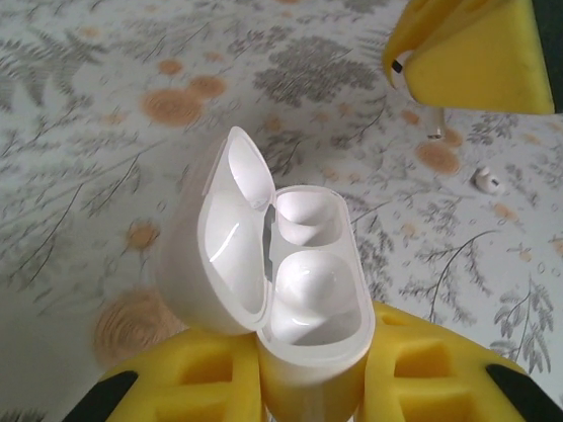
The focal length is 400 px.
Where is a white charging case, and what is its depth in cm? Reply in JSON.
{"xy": [260, 259], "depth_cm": 7.8}
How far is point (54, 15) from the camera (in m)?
0.347
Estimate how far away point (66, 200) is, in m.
0.219
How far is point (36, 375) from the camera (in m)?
0.159
